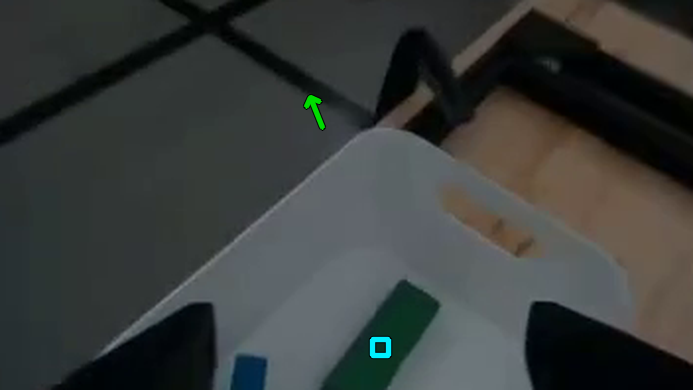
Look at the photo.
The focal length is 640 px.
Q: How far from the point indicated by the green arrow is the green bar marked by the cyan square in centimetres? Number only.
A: 153.7
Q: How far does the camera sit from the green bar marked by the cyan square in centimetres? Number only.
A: 30.5
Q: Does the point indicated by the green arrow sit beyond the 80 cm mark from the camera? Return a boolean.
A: True
